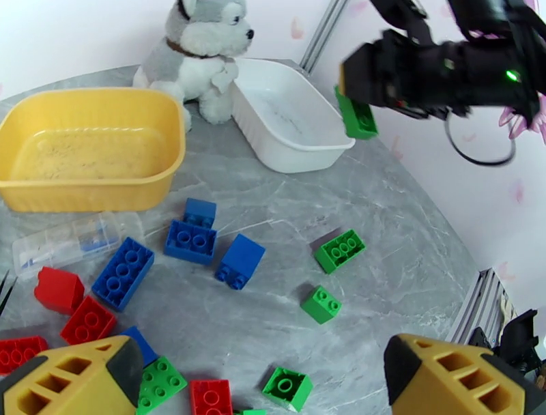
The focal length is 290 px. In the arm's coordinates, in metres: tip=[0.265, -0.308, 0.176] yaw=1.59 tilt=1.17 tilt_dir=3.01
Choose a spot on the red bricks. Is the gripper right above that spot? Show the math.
Red bricks: at (87, 319)
Where the gripper would land: (205, 381)
Gap right in the image ≈ -0.107 m
Gap up in the image ≈ 0.033 m
Image right, in the arm's axes = (cos(yaw), sin(yaw)) = (cos(1.59), sin(1.59)) = (-0.019, 1.000)
Image up, in the arm's axes = (-sin(yaw), cos(yaw)) = (-1.000, -0.019)
Move = gap right × image right + gap up × image up = -0.107 × (-0.019, 1.000) + 0.033 × (-1.000, -0.019) = (-0.031, -0.108) m
New position = tip + move = (0.265, -0.308) + (-0.031, -0.108) = (0.234, -0.416) m
Length of the move = √((-0.031)² + (-0.108)²) = 0.112 m
Lined up (within 0.02 m)? 0.112 ≥ 0.02, so no
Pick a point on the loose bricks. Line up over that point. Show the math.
Loose bricks: at (190, 239)
Where the gripper would land: (205, 381)
Gap right in the image ≈ -0.025 m
Gap up in the image ≈ 0.141 m
Image right, in the arm's axes = (cos(yaw), sin(yaw)) = (cos(1.59), sin(1.59)) = (-0.019, 1.000)
Image up, in the arm's axes = (-sin(yaw), cos(yaw)) = (-1.000, -0.019)
Move = gap right × image right + gap up × image up = -0.025 × (-0.019, 1.000) + 0.141 × (-1.000, -0.019) = (-0.141, -0.028) m
New position = tip + move = (0.265, -0.308) + (-0.141, -0.028) = (0.124, -0.336) m
Length of the move = √((-0.141)² + (-0.028)²) = 0.144 m
Lined up already (within 0.02 m)? 0.144 ≥ 0.02, so no
